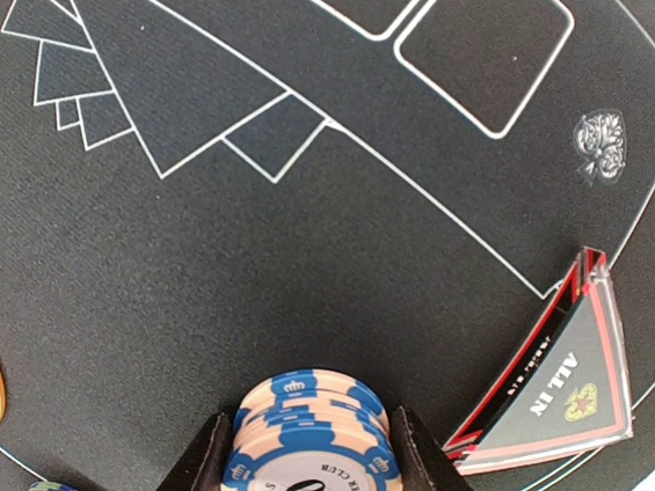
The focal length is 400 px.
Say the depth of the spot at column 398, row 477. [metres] 0.077 m
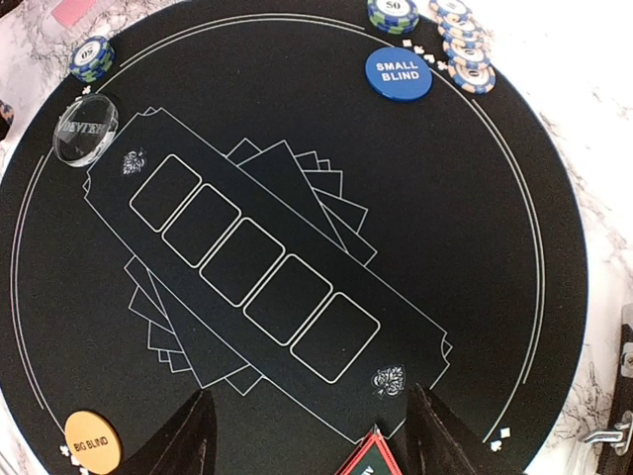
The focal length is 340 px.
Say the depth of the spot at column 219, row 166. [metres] 0.212 m
